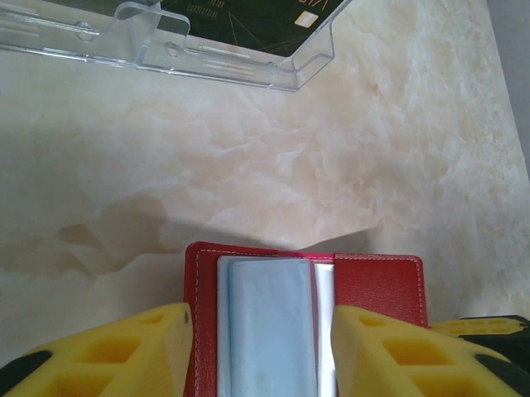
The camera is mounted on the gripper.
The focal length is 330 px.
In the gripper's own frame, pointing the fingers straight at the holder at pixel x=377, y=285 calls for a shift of 2.5 inches right and 1.9 inches down.
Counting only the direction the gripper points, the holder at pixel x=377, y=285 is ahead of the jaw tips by 2.8 inches.
